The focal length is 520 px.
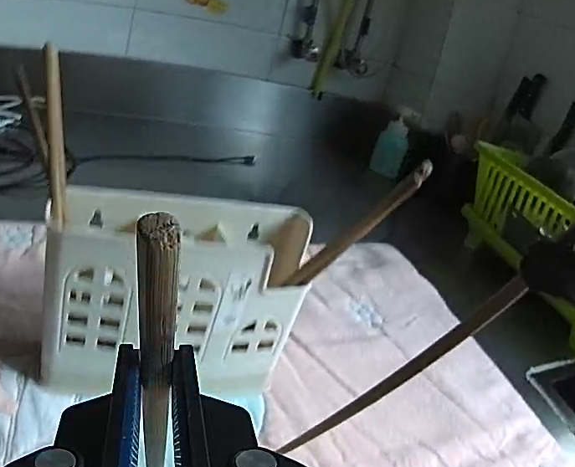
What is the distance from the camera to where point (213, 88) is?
1083 mm

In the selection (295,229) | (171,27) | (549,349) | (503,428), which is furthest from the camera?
(171,27)

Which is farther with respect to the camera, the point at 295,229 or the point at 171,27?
the point at 171,27

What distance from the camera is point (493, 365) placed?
22.51 inches

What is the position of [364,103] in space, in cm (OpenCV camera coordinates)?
(20.0, -31.7, 125.0)

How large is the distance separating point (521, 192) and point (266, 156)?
49.9 cm

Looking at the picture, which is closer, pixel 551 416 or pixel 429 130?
pixel 551 416

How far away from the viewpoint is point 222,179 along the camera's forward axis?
852mm

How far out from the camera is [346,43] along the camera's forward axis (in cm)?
115.4

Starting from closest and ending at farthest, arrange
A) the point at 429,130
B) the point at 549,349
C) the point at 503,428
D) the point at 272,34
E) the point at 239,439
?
the point at 239,439
the point at 503,428
the point at 549,349
the point at 272,34
the point at 429,130

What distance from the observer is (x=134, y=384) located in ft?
0.343

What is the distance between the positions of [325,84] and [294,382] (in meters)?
0.894

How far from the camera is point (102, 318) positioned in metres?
0.325

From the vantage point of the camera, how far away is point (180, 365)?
112 millimetres

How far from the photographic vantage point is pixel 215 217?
15.17 inches

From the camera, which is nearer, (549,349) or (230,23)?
(549,349)

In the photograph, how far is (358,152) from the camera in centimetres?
126.6

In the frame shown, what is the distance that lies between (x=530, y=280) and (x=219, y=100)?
1.004 m

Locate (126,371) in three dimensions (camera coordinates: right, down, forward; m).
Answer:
(-0.035, 0.031, 0.107)

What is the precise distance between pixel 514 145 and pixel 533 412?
81.4cm

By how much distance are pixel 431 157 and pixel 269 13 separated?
0.482m

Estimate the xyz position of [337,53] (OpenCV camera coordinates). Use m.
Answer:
(0.132, -0.417, 1.162)

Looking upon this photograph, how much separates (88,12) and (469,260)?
86.1 centimetres
